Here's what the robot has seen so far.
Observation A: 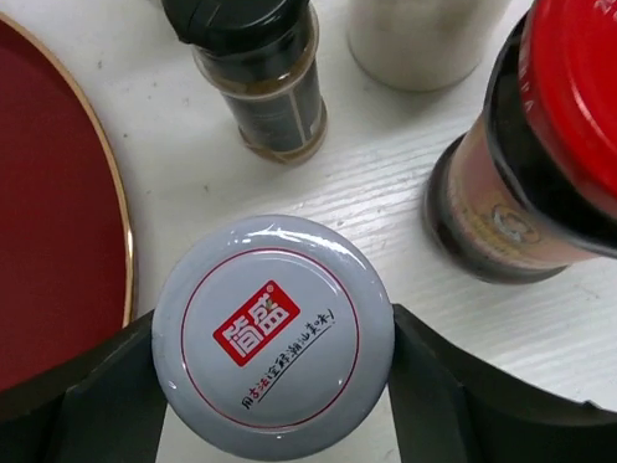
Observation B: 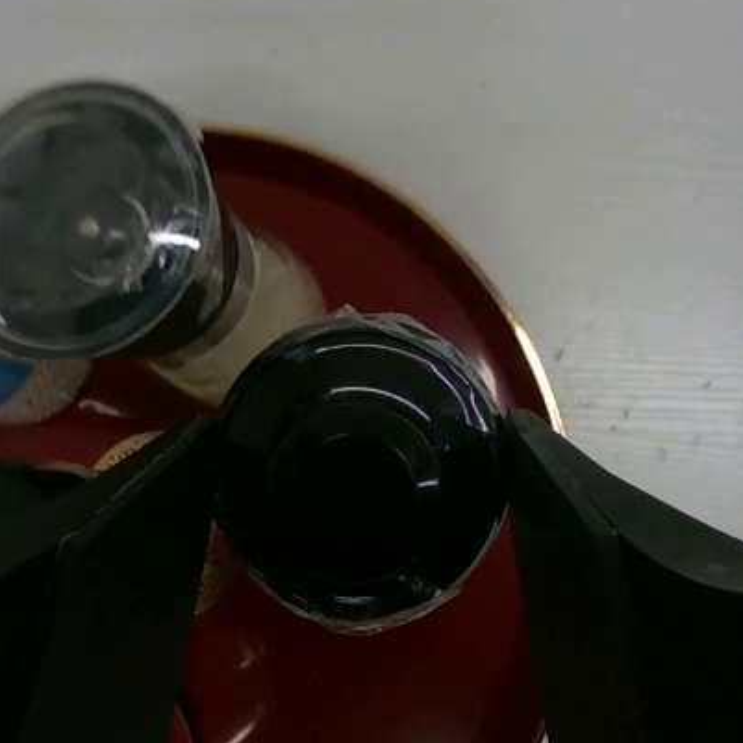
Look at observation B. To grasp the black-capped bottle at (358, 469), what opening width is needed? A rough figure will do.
Close to 5 cm.
